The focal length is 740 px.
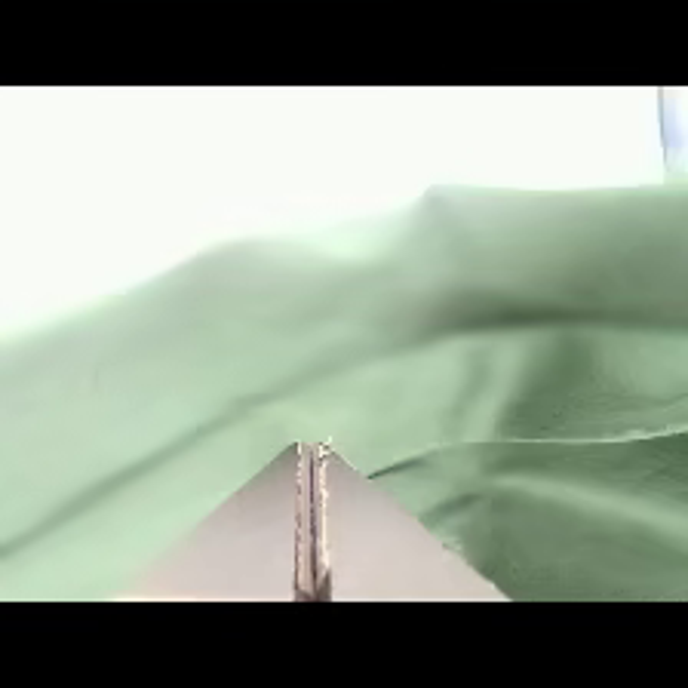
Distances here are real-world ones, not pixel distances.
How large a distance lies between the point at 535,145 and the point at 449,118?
52mm

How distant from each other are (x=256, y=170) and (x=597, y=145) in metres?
0.179

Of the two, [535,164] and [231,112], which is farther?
[535,164]

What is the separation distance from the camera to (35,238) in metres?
0.196

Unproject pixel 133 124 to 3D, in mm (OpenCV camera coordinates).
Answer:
(-52, -64, 205)

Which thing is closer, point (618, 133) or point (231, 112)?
point (231, 112)

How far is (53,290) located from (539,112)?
208 millimetres

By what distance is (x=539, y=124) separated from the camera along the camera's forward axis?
30.4 cm

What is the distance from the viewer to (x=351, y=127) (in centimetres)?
24.8

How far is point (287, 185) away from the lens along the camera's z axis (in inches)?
9.43

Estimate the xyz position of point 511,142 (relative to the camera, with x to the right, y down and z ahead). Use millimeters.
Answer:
(77, -86, 297)

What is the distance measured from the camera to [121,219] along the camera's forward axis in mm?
209

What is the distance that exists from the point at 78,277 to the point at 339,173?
0.095 metres

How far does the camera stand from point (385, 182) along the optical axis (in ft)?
0.864

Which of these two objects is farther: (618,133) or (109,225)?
(618,133)

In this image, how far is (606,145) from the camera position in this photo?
1.098ft

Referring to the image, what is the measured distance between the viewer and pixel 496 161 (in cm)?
29.4

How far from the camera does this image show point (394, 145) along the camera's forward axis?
0.262 meters

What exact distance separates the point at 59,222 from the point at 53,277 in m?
0.015

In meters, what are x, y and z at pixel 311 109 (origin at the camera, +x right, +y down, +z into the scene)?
(-0.003, -0.080, 0.238)

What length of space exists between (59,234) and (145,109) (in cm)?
4.3
